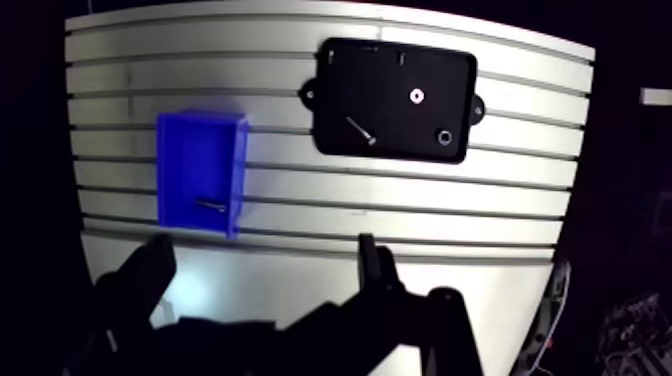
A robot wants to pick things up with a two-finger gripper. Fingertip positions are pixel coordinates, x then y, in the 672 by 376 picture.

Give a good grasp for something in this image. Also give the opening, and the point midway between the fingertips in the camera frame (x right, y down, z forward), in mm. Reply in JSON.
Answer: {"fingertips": [[398, 56], [399, 35]], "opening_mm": 28, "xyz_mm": [84, -192, 450]}

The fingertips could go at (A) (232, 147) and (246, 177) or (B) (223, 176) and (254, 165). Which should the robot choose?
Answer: B

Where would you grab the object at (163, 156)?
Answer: [[152, 162], [187, 170]]

